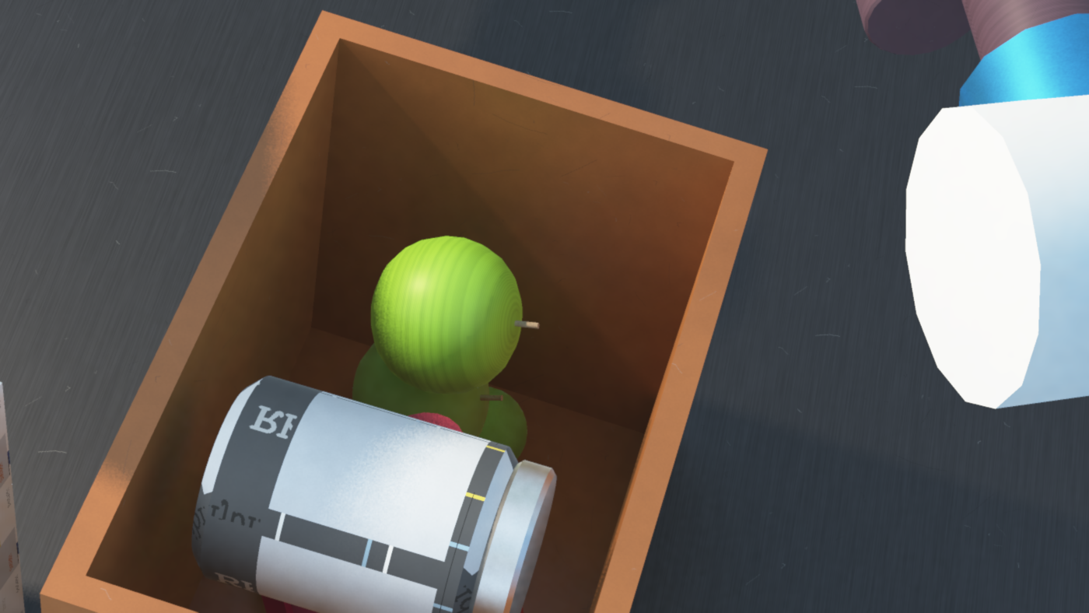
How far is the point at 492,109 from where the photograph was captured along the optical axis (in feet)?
3.20

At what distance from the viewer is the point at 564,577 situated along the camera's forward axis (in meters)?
1.08

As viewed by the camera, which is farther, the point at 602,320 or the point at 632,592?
the point at 602,320

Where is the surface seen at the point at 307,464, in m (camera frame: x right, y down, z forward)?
(-0.087, 0.058, 0.832)

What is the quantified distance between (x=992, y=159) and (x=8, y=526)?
1.439ft

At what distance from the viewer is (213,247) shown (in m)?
0.89

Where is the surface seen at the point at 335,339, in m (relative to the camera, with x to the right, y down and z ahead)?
(-0.105, 0.017, 1.140)

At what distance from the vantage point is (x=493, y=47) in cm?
127.2

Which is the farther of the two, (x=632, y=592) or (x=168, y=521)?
(x=168, y=521)

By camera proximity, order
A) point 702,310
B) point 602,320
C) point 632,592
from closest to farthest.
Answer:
point 632,592, point 702,310, point 602,320

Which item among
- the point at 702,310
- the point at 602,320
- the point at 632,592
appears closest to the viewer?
the point at 632,592

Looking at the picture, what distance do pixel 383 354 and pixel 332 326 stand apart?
18.6 cm

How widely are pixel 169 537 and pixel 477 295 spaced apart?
0.16 m

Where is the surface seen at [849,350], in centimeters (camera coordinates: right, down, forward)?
(15.9, 2.3, 118.4)

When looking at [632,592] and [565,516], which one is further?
[565,516]

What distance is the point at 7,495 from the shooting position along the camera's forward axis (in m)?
0.92

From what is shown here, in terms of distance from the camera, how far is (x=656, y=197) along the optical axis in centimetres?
99.0

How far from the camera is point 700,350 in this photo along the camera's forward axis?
2.948ft

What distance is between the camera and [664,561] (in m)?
1.09

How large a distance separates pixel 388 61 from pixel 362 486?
0.724 feet

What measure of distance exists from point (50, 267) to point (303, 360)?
13.8 centimetres

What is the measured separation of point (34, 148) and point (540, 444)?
0.31 metres

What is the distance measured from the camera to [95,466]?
1082mm
